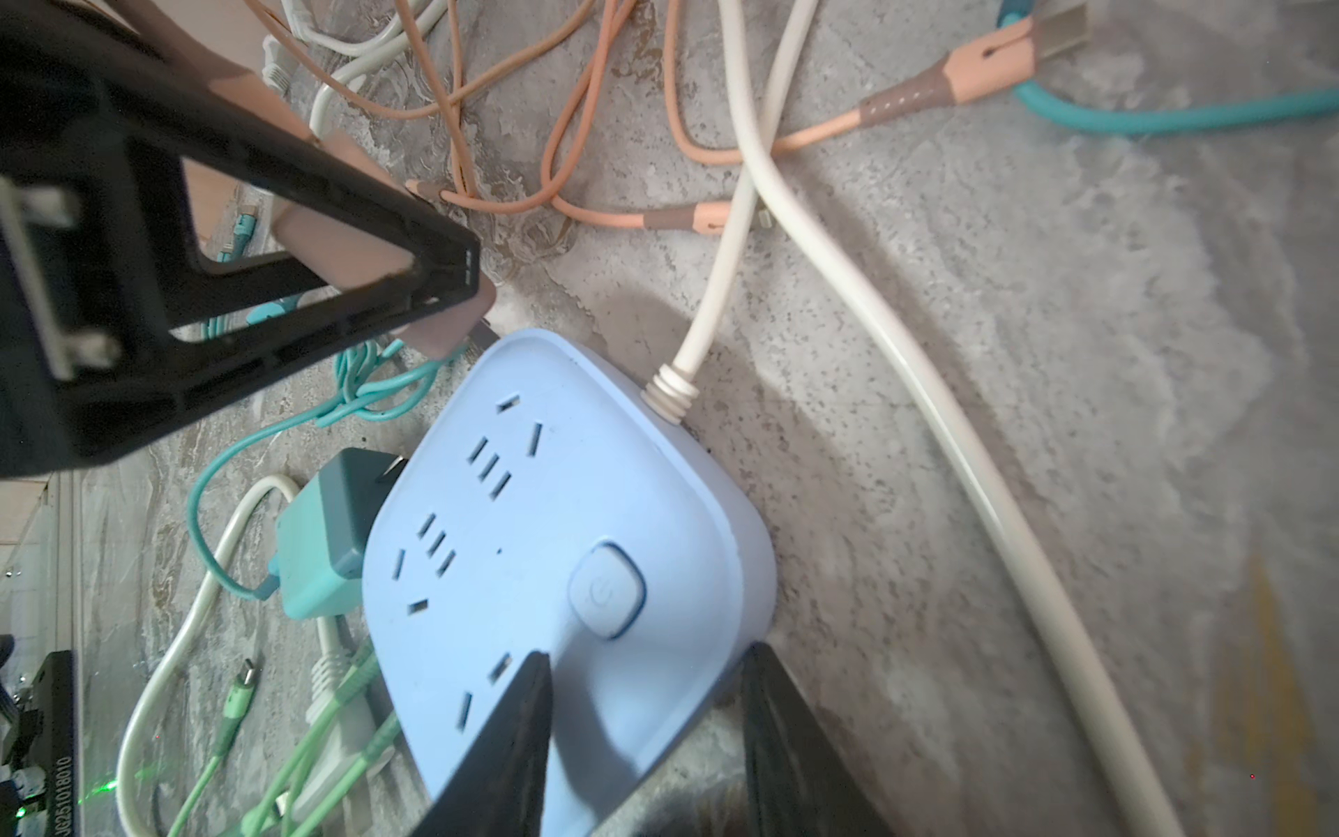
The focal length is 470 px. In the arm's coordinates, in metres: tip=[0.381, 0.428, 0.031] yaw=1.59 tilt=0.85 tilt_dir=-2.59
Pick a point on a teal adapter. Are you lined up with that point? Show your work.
Teal adapter: pixel (328, 518)
Spot straight below the gripper: (631, 676)
Gap right in the picture ≈ -0.116 m
Gap up in the picture ≈ 0.030 m
Picture right, in the arm's axes = (cos(yaw), sin(yaw)) = (cos(1.59), sin(1.59)) = (-0.019, 1.000)
Picture up, in the arm's axes = (-sin(yaw), cos(yaw)) = (-1.000, -0.019)
Move = gap right · picture right + gap up · picture up = -0.116 · (-0.019, 1.000) + 0.030 · (-1.000, -0.019) = (-0.028, -0.117) m
Target = tip + move = (0.381, 0.428) + (-0.028, -0.117) = (0.353, 0.311) m
Distance to move = √((-0.028)² + (-0.117)²) = 0.120 m
Lined up (within 0.02 m)? 0.120 ≥ 0.02, so no
